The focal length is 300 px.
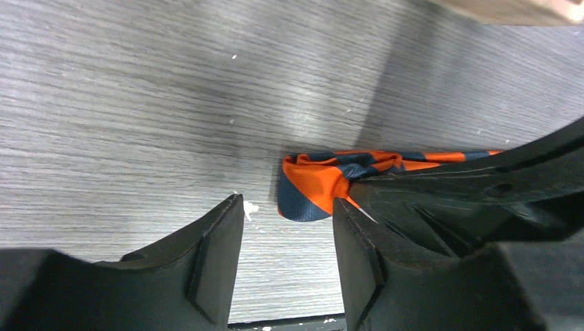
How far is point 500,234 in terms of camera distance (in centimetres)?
11.4

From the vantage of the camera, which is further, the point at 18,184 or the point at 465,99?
the point at 465,99

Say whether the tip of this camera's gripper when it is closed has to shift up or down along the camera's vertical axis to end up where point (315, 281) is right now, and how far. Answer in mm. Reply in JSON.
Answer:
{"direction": "down", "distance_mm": 67}

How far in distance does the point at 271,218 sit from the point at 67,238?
4.16 inches

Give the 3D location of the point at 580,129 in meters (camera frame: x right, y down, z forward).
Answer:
(0.104, -0.014, 0.106)

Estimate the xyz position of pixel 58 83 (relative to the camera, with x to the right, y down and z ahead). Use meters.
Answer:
(-0.093, -0.033, 0.117)

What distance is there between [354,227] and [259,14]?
9.8cm

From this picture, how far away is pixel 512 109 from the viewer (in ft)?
0.681

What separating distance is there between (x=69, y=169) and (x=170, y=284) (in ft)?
0.350

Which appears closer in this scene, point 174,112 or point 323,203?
point 174,112

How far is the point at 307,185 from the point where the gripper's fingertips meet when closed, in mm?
16

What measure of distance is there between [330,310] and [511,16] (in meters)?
0.229

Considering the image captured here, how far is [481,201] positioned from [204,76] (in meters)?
0.125

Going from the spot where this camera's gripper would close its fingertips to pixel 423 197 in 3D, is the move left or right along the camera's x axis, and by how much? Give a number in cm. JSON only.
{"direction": "right", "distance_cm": 6.1}

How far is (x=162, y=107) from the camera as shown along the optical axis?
0.438 feet

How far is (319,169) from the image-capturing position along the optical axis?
6.19 inches

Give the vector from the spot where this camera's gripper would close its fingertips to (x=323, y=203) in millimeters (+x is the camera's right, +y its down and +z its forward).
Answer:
(20, 2, 13)

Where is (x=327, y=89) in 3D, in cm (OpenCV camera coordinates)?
(1.9, -4.0, 15.5)

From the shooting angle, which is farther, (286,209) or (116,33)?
(286,209)

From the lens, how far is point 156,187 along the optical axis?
14.9cm

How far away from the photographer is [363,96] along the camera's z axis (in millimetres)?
164

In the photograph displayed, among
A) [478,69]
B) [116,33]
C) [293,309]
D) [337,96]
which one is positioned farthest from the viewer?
[293,309]

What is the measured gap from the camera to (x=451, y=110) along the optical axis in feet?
0.621

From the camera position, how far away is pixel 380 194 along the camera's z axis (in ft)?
0.494

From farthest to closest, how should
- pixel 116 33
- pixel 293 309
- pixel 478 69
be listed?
1. pixel 293 309
2. pixel 478 69
3. pixel 116 33

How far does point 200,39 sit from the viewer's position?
0.414ft

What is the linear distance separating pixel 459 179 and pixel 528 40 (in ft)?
0.415
